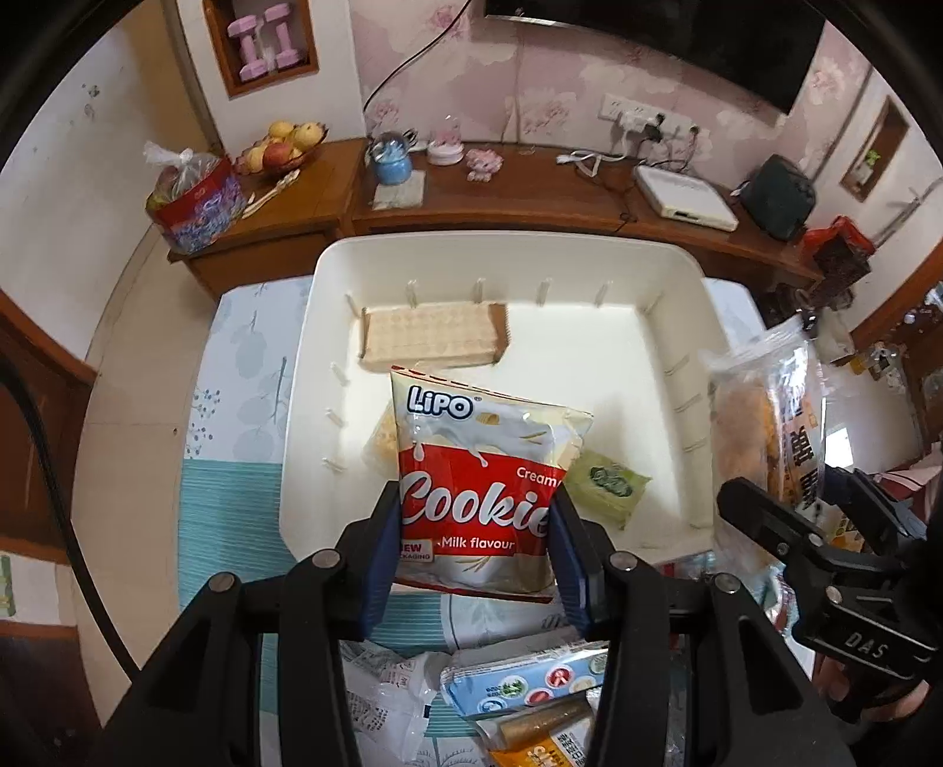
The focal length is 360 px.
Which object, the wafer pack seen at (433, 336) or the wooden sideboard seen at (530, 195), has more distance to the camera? The wooden sideboard
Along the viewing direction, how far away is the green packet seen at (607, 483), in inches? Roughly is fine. 10 in
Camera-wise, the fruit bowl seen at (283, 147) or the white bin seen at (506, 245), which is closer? The white bin
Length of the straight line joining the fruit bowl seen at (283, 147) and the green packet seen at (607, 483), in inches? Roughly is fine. 37 in
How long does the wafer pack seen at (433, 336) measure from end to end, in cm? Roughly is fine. 13 cm
